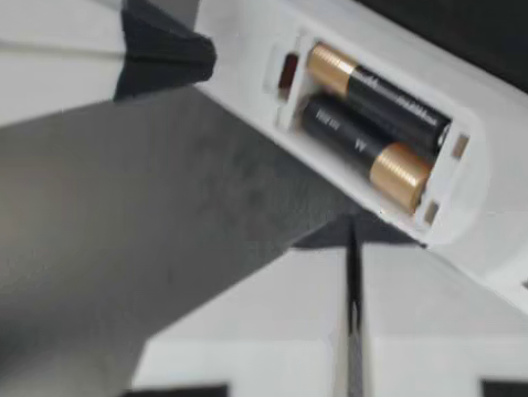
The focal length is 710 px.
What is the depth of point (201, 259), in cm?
29.5
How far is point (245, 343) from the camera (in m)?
0.07
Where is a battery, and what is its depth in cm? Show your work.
Location: (394, 169)
Edge pixels: (354, 163), (381, 129)
Span in the image = sqrt((381 - 354)**2 + (163 - 129)**2) = 43 px
Actual span ~ 1.2 cm
Distance from the camera = focal length * actual span / span in the image = 710 * 1.2 / 43 = 19.8 cm
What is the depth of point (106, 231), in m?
0.34
